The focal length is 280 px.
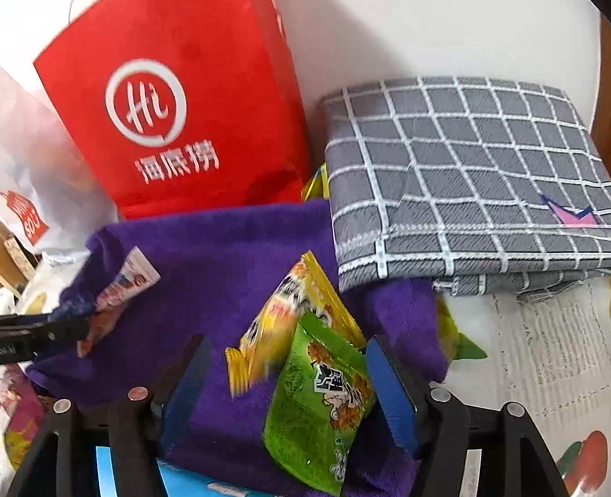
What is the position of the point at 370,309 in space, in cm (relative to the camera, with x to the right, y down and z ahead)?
(4.3, 3.9, 17.7)

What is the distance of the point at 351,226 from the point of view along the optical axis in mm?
183

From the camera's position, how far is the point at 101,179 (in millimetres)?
247

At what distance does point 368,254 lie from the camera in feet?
0.55

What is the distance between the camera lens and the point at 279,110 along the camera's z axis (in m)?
0.20

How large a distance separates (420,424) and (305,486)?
0.08 metres

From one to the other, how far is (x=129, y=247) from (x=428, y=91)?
14.82 inches

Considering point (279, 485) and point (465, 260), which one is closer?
point (279, 485)

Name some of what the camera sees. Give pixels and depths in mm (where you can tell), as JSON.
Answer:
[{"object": "yellow snack packet", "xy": [284, 315]}, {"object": "white round logo", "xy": [174, 107], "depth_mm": 188}, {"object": "grey checked folded cloth", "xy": [465, 171], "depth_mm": 199}, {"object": "bright green crinkled snack bag", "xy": [319, 415], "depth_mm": 108}]

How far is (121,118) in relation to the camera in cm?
19.1

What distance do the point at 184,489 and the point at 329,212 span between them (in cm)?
21.1

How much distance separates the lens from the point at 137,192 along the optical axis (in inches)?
10.28

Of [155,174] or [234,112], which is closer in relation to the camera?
[234,112]

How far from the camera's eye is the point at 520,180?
0.19 m

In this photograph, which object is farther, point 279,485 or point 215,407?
point 215,407

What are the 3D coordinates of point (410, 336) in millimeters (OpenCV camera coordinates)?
(57, 46, 138)

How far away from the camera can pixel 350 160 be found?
215mm

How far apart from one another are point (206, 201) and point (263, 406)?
7.67 inches
